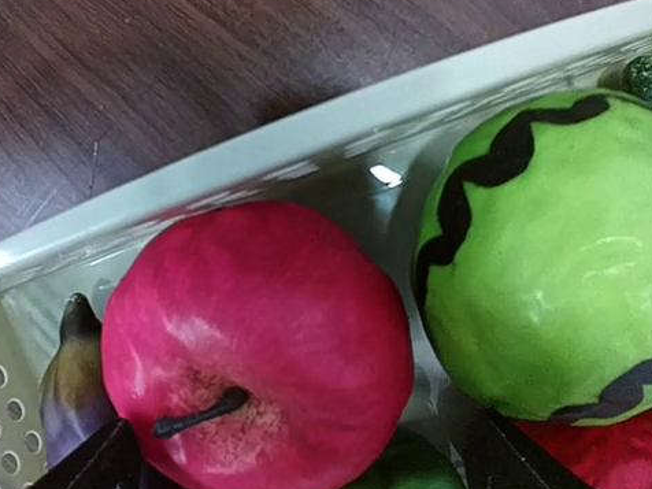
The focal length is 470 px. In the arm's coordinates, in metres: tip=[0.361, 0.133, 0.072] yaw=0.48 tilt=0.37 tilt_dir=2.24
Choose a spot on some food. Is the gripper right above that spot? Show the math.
Food: pixel (255, 336)
Where the gripper would land: (301, 444)
Offset right in the picture ≈ -0.008 m
Offset up in the picture ≈ 0.029 m
Picture right, in the arm's axes = (cos(yaw), sin(yaw)) = (cos(0.48), sin(0.48)) = (0.887, 0.462)
Picture up, in the arm's axes = (-sin(yaw), cos(yaw)) = (-0.462, 0.887)
Move = offset right · picture right + offset up · picture up = -0.008 · (0.887, 0.462) + 0.029 · (-0.462, 0.887) = (-0.020, 0.022) m
Target = tip + move = (0.361, 0.133) + (-0.020, 0.022) = (0.341, 0.155) m
Length of the move = √((-0.020)² + 0.022²) = 0.030 m
Lined up (within 0.02 m)? 0.030 ≥ 0.02, so no
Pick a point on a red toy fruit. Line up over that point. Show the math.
Red toy fruit: pixel (636, 459)
Where the gripper would land: (301, 444)
Offset right in the picture ≈ 0.090 m
Offset up in the picture ≈ -0.019 m
Picture right, in the arm's axes = (cos(yaw), sin(yaw)) = (cos(0.48), sin(0.48)) = (0.887, 0.462)
Picture up, in the arm's axes = (-sin(yaw), cos(yaw)) = (-0.462, 0.887)
Move = offset right · picture right + offset up · picture up = 0.090 · (0.887, 0.462) + (-0.019) · (-0.462, 0.887) = (0.089, 0.025) m
Target = tip + move = (0.361, 0.133) + (0.089, 0.025) = (0.450, 0.158) m
Length of the move = √(0.089² + 0.025²) = 0.092 m
Lined up to begin with (within 0.02 m)? 0.092 ≥ 0.02, so no
